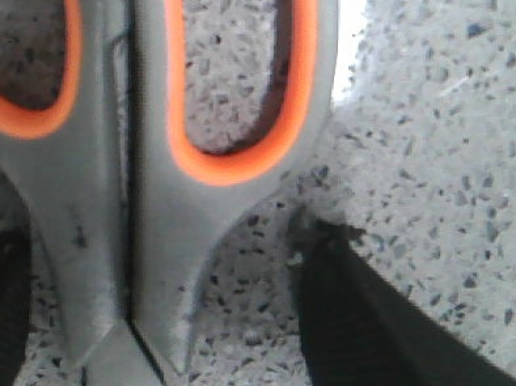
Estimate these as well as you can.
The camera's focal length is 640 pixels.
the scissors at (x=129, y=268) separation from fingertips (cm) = 0.7
